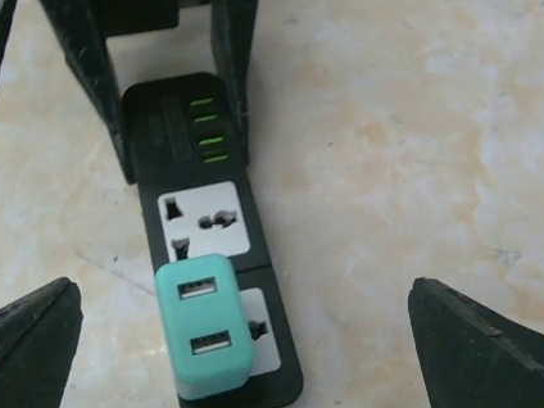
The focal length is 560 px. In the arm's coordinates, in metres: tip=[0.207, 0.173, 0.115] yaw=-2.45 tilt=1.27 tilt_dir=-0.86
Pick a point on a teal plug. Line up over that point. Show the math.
Teal plug: at (207, 332)
Where the gripper would land: (252, 318)
Error right in the picture ≈ -0.014 m
Error up in the picture ≈ -0.005 m
Picture right, in the arm's axes = (cos(yaw), sin(yaw)) = (cos(-2.45), sin(-2.45)) = (-0.770, -0.638)
Picture up, in the arm's axes = (-sin(yaw), cos(yaw)) = (0.638, -0.770)
Move = error right * picture right + error up * picture up = -0.014 * (-0.770, -0.638) + (-0.005) * (0.638, -0.770) = (0.008, 0.013) m
New position = tip + move = (0.207, 0.173) + (0.008, 0.013) = (0.215, 0.186) m
Distance to move = sqrt(0.008^2 + 0.013^2) = 0.015 m
Lined up before moving (within 0.02 m)? 0.015 < 0.02, so yes
